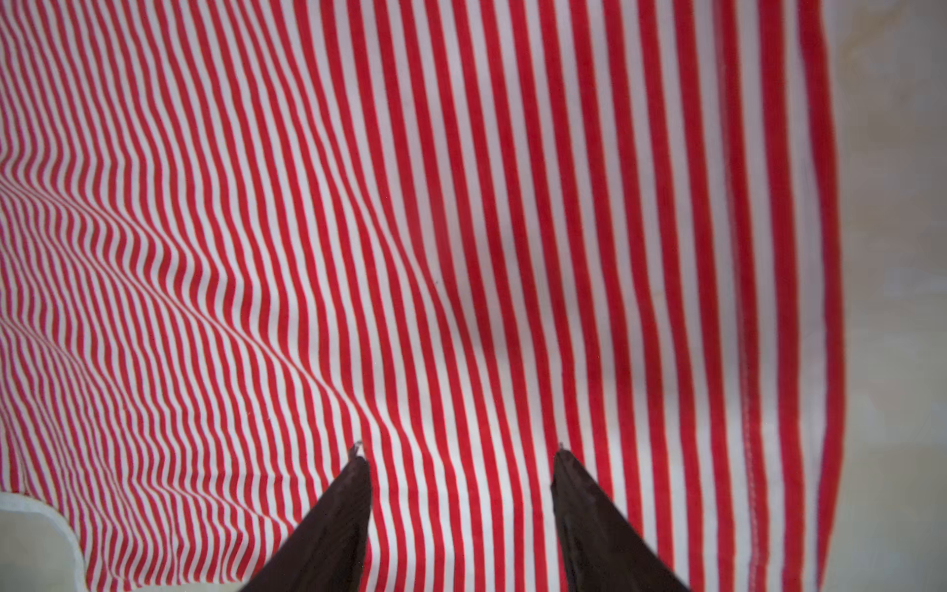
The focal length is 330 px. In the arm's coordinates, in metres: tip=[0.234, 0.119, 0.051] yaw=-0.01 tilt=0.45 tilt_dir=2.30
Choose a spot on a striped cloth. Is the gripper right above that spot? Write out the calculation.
Striped cloth: pixel (458, 233)
Going straight down, the gripper lands at: (490, 402)
Offset right in the image: about -0.013 m
Offset up in the image: about 0.063 m
Image right, in the arm's axes = (cos(yaw), sin(yaw)) = (cos(-0.01), sin(-0.01)) = (1.000, -0.010)
Image up, in the arm's axes = (-sin(yaw), cos(yaw)) = (0.010, 1.000)
Move = offset right * image right + offset up * image up = -0.013 * (1.000, -0.010) + 0.063 * (0.010, 1.000) = (-0.012, 0.063) m
Goal = tip + move = (0.234, 0.119) + (-0.012, 0.063) = (0.222, 0.182) m
Length of the move = sqrt((-0.012)^2 + 0.063^2) = 0.064 m
Lined up (within 0.02 m)? 0.064 >= 0.02, so no
